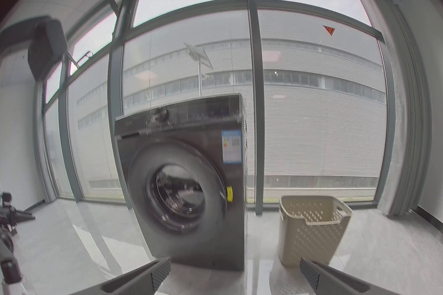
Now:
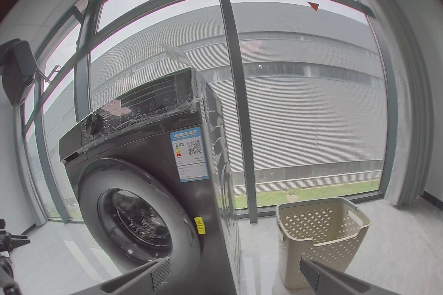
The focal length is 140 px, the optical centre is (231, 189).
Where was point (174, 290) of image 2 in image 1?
[191, 255]
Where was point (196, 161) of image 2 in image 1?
[235, 150]
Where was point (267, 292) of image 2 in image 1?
[267, 266]
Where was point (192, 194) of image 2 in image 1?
[228, 174]
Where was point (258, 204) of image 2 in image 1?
[264, 201]
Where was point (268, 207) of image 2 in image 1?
[272, 204]
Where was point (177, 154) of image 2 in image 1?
[224, 144]
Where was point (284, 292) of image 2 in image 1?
[281, 268]
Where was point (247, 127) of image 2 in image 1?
[262, 133]
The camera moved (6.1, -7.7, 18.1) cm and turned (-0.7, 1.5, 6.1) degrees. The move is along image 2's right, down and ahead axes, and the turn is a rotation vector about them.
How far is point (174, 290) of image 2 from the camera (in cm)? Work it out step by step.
In image 1: (191, 255)
Lens distortion: too large to triangulate
Depth by eye ≈ 51.3 cm
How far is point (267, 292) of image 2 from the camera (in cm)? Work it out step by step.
In image 1: (267, 266)
Lens distortion: too large to triangulate
Depth by eye ≈ 56.4 cm
